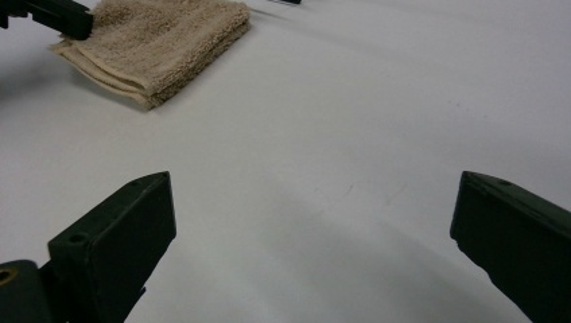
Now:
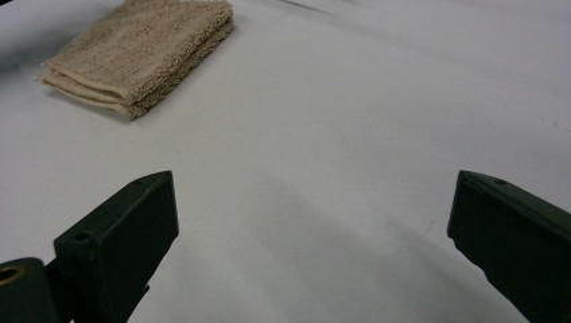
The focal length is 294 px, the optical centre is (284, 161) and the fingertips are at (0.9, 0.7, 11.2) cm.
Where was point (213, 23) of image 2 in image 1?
[231, 24]
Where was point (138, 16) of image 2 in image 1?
[159, 7]
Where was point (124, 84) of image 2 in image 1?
[146, 75]
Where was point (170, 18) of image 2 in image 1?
[190, 15]
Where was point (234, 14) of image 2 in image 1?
[250, 16]
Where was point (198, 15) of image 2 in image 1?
[217, 15]
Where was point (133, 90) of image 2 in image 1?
[155, 83]
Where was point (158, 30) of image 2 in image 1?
[179, 27]
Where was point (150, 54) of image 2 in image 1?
[171, 50]
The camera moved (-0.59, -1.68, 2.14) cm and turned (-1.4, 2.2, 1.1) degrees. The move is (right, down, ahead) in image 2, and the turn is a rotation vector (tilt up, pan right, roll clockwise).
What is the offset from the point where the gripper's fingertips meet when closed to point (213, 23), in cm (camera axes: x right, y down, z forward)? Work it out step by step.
In image 1: (231, 24)
Lens distortion: small
Without the rotation = (231, 24) rotated by (1.4, -2.2, -1.1) degrees = (216, 15)
Disparity in y = 15 - 23 = -8 px, too small to triangulate
Depth by eye ≈ 22.9 cm
Right of the camera = (x - centre x) * depth / focal length = (213 - 284) * 22.9 / 294 = -5.5 cm
Down from the camera = (y - centre y) * depth / focal length = (23 - 161) * 22.9 / 294 = -10.7 cm
From the fingertips = (right, down, depth) - fingertips = (-5.5, -10.7, 22.9) - (0.9, 0.7, 11.2) = (-6.4, -11.4, 11.7) cm
Between the fingers? no
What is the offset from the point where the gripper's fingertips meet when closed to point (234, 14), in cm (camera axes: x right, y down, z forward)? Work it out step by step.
In image 1: (250, 16)
Lens distortion: small
Without the rotation = (250, 16) rotated by (1.4, -2.2, -1.1) degrees = (235, 7)
Disparity in y = 7 - 14 = -7 px, too small to triangulate
Depth by eye ≈ 26.7 cm
Right of the camera ≈ -4.6 cm
Down from the camera ≈ -13.5 cm
From the fingertips = (right, down, depth) - fingertips = (-4.6, -13.5, 26.7) - (0.9, 0.7, 11.2) = (-5.5, -14.2, 15.5) cm
Between the fingers? no
